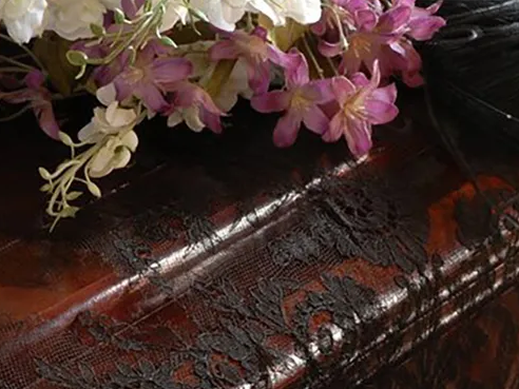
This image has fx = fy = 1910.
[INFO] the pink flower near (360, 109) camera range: 95.3 cm
